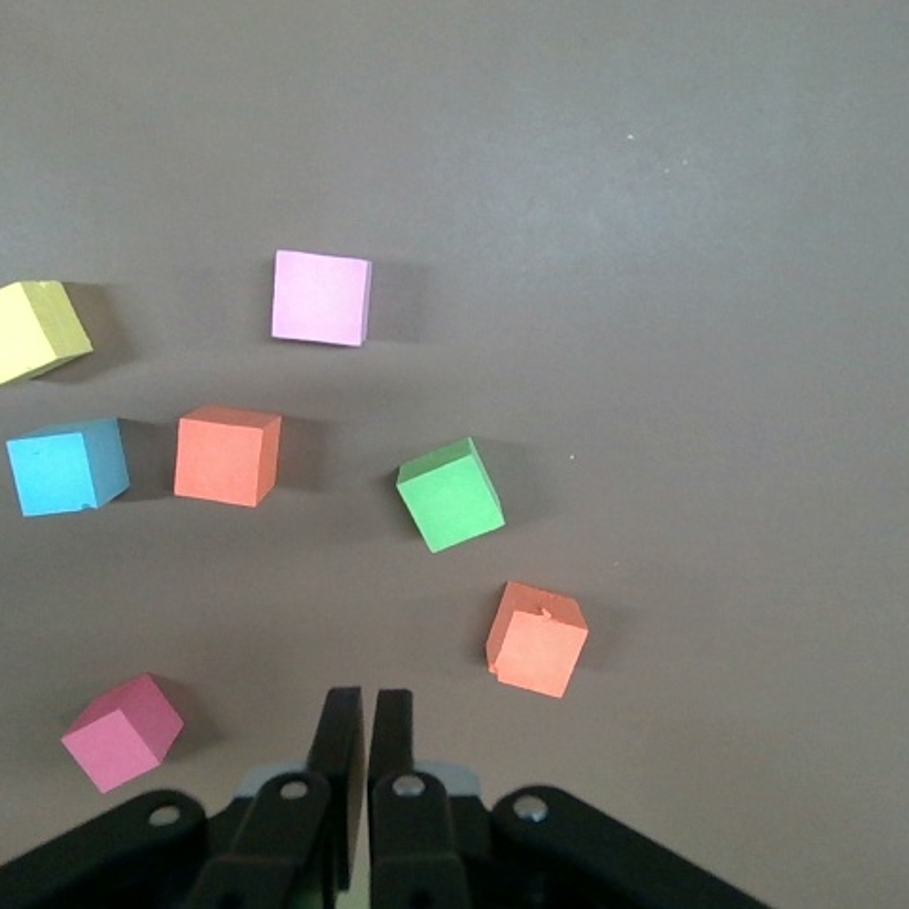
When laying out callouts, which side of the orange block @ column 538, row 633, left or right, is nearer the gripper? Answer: left
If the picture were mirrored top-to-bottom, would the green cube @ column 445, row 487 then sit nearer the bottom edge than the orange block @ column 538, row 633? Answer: yes
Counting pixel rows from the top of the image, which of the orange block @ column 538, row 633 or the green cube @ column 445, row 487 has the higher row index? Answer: the orange block
